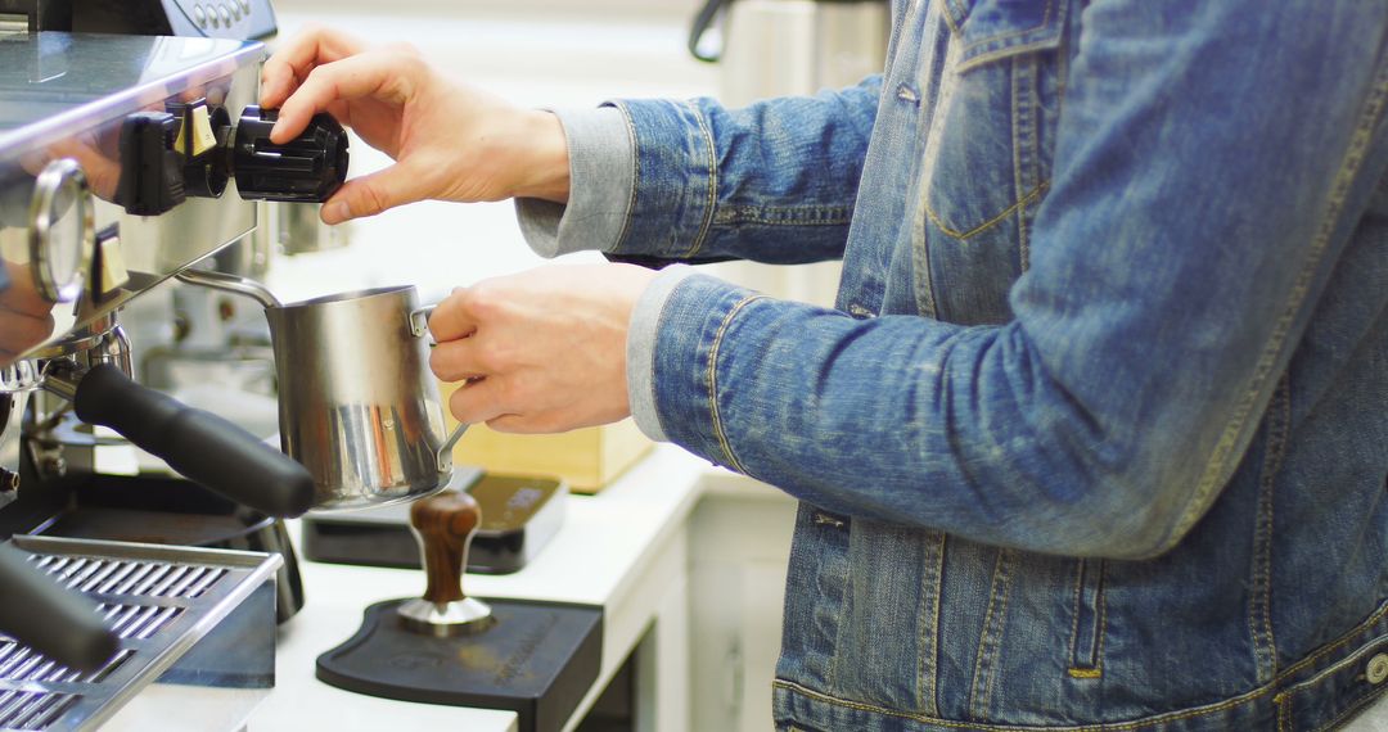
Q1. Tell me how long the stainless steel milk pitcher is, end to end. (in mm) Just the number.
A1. 145

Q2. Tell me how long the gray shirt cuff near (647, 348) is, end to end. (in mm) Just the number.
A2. 78

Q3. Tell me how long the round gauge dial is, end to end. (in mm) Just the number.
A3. 60

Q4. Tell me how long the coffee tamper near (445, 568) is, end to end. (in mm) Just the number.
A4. 90

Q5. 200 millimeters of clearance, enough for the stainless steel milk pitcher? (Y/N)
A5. Y

